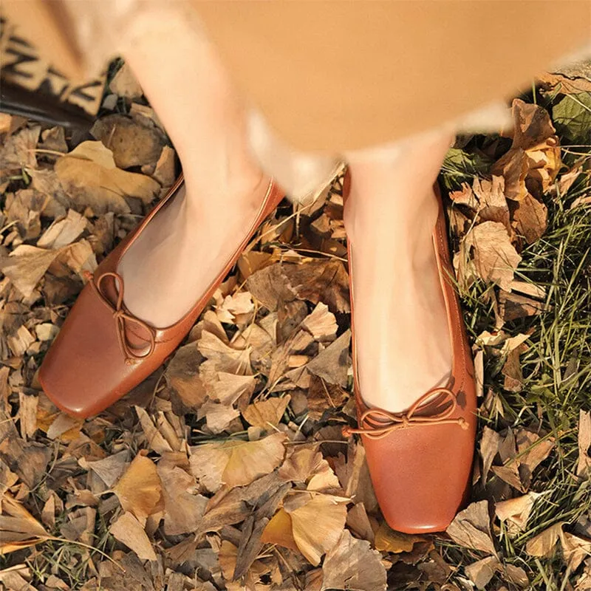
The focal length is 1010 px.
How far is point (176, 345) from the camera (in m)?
0.711
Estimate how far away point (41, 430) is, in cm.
73.0
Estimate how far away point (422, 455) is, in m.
0.653
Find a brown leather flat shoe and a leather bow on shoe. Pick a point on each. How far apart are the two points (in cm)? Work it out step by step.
Brown leather flat shoe: pixel (425, 431), depth ≈ 65.1 cm
Leather bow on shoe: pixel (408, 417), depth ≈ 64.5 cm
Gap across the image ≈ 1.5 cm
Depth gap = 65.1 - 64.5 = 0.6 cm
Distance = sqrt(gap across the image^2 + depth gap^2) = sqrt(1.5^2 + 0.6^2) = 1.6 cm
